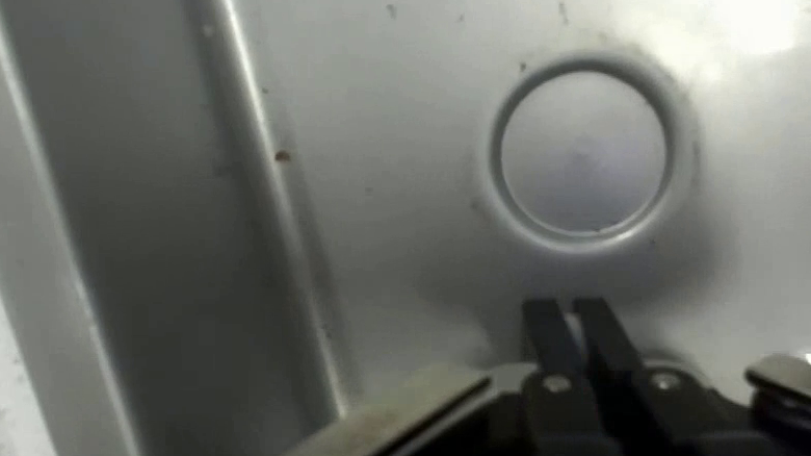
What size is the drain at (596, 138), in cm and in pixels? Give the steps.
True span ~ 3.8 cm
Edges: (523, 213), (642, 93)
Apparent span = sqrt((642 - 523)**2 + (213 - 93)**2) = 169 px
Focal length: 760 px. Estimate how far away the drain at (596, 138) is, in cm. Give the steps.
Distance = focal length * true span / apparent span = 760 * 3.8 / 169 = 17.1 cm
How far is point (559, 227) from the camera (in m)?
0.18
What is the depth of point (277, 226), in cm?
18.4
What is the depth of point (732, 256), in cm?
17.5
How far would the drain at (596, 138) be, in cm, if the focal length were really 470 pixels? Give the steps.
Distance = focal length * true span / apparent span = 470 * 3.8 / 169 = 10.6 cm
